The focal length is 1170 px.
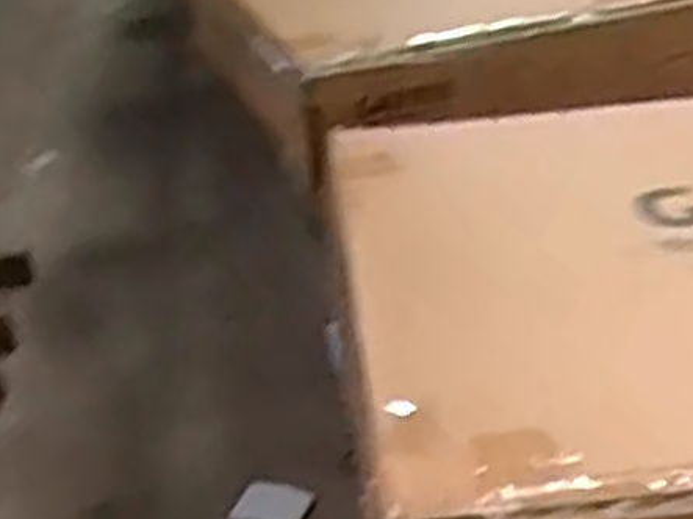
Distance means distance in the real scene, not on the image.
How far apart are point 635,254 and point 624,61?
700 mm

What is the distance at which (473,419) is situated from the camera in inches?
32.68

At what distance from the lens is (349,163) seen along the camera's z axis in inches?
42.80

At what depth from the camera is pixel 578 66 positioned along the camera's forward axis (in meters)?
1.568

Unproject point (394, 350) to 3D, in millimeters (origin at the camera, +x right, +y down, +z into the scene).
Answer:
(35, 66, 845)

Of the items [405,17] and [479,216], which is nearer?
[479,216]

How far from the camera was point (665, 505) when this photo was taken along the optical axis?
708 millimetres

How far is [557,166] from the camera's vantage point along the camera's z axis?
1.040 m

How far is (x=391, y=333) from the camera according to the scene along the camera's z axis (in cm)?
85.6

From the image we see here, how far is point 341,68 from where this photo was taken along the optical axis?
143.2cm

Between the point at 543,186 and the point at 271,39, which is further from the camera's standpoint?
the point at 271,39

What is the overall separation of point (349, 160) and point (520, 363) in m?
0.306

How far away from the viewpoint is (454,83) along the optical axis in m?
1.496

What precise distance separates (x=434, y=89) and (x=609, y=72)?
268mm

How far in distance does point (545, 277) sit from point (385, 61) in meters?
0.573

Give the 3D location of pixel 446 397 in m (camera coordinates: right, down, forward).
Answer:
(0.071, 0.098, 0.834)

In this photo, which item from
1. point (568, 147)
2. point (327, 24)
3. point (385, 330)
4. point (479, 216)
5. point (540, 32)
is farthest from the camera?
point (327, 24)

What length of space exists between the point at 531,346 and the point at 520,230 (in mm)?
118

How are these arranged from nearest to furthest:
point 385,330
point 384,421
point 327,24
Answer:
point 384,421 < point 385,330 < point 327,24

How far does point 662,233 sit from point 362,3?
92.5 centimetres

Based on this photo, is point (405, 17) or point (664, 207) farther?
point (405, 17)

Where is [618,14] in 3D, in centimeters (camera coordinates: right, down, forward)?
(36.7, -33.0, 157.7)

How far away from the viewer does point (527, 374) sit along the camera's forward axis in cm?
86.1
